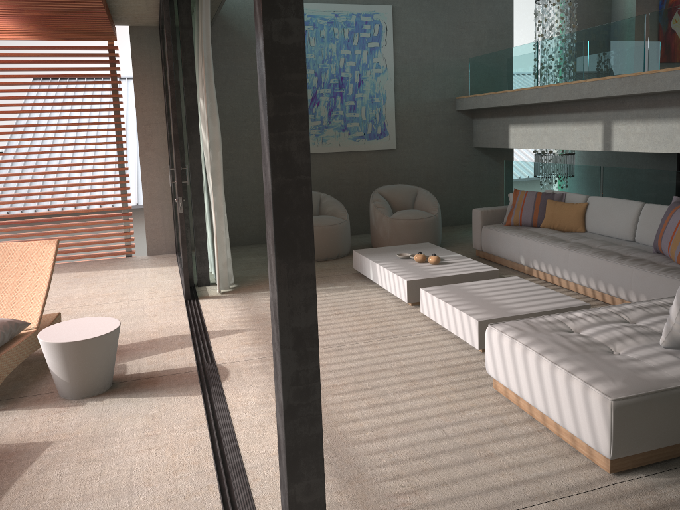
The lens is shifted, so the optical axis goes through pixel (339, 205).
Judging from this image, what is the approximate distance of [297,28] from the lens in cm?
166

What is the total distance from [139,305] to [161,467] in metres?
2.93

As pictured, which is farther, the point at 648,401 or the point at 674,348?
the point at 674,348

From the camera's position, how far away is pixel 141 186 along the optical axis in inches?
430

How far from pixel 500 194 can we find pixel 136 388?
6.93 metres

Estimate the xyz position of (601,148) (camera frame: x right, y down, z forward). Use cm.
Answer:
(288, -63, 646)

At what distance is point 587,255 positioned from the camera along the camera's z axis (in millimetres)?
5063

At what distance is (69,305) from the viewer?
18.4ft

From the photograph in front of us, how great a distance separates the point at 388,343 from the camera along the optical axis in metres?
4.22

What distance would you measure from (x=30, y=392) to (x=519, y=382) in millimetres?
2957

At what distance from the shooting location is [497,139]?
8.43 m

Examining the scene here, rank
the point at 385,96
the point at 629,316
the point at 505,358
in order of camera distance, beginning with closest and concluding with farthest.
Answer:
the point at 505,358
the point at 629,316
the point at 385,96

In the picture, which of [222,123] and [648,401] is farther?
[222,123]

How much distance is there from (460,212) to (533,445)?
646cm

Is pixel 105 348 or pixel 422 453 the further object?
pixel 105 348

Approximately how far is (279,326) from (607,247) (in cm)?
438

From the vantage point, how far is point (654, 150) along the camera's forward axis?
578 centimetres

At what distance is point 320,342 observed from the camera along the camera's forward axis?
14.1 ft

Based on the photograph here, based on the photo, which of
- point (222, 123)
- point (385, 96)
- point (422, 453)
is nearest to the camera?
point (422, 453)

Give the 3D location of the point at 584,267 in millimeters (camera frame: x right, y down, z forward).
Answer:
(2118, 540, 5094)

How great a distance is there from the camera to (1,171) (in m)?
10.9

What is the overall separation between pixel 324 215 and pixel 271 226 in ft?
18.2

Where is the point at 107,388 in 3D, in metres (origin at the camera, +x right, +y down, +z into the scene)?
(-1.45, 1.14, 3.67)
